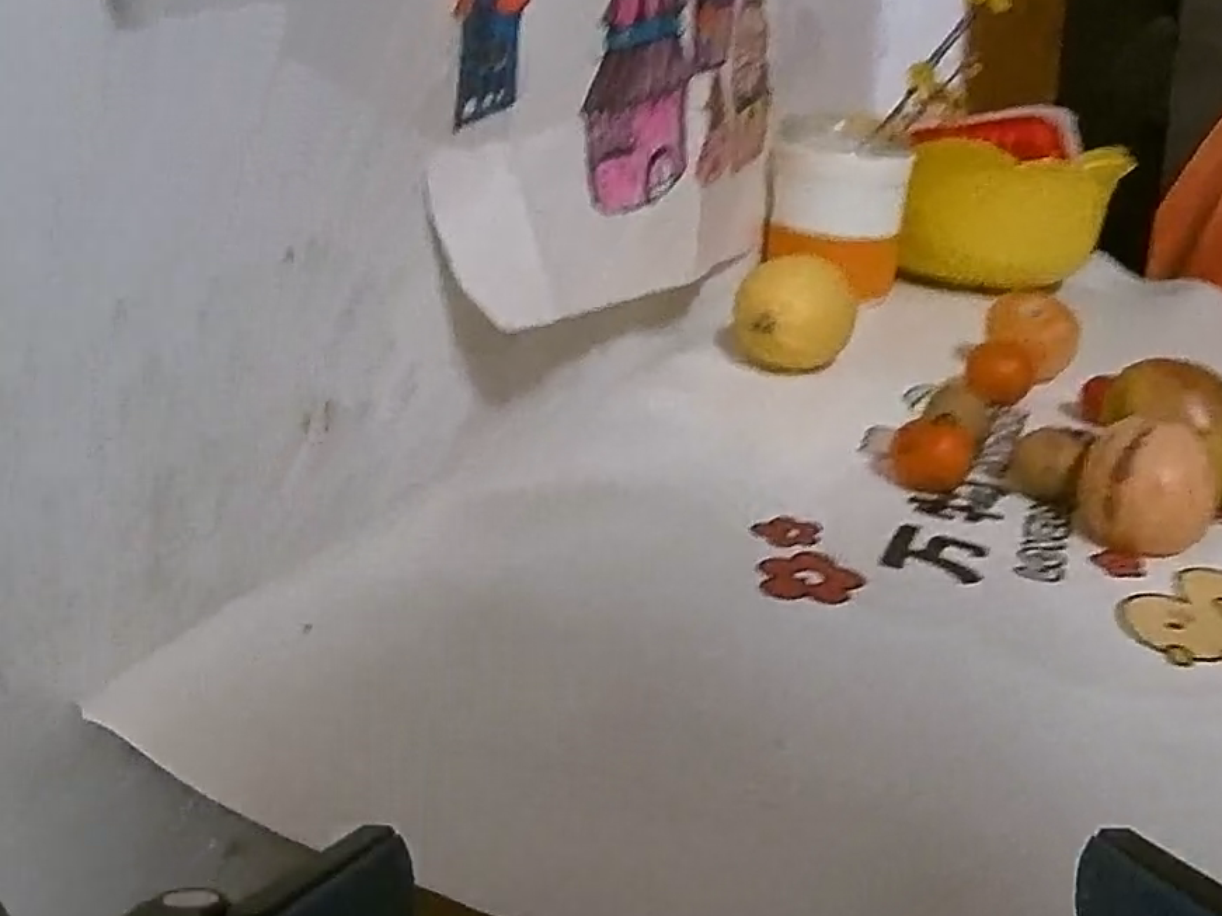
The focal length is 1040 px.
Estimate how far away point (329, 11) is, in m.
0.244
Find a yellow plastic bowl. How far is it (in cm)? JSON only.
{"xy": [988, 222], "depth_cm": 61.4}
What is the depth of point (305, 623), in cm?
25.7
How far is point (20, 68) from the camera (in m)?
0.161
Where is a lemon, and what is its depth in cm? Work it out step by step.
Location: (793, 305)
Opposite edges: (733, 306), (855, 320)
Size in the image = √((855 − 733)² + (320 − 306)²) = 123 px
Actual size ≈ 5.6 cm
Depth = focal length × actual size ÷ size in the image = 1040 × 5.6 ÷ 123 = 47.3 cm
